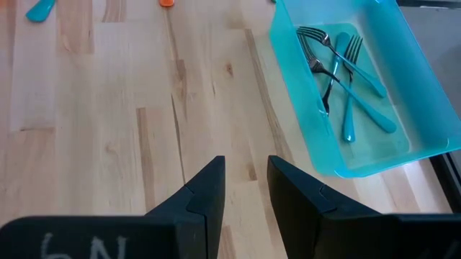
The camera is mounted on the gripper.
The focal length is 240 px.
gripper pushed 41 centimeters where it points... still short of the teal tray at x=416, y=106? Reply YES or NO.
NO
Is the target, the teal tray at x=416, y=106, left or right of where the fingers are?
right
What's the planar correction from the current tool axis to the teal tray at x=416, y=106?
right 26.4 centimeters; down 3.4 centimeters
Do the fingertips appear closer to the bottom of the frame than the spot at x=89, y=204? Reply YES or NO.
NO
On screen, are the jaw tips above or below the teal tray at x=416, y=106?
below
